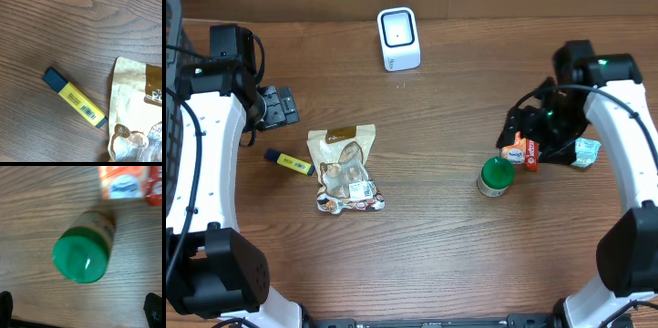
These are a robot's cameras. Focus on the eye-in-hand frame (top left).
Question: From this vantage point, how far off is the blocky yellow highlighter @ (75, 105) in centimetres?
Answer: 25.6 centimeters

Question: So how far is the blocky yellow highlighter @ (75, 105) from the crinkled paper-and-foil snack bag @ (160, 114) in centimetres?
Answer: 11.6 centimeters

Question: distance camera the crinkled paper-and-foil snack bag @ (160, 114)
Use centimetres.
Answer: 23.9 centimeters

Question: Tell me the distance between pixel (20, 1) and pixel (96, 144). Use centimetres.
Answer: 25.2 centimeters

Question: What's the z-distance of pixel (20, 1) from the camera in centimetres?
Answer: 24.7 centimeters

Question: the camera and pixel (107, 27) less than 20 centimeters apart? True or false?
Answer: false

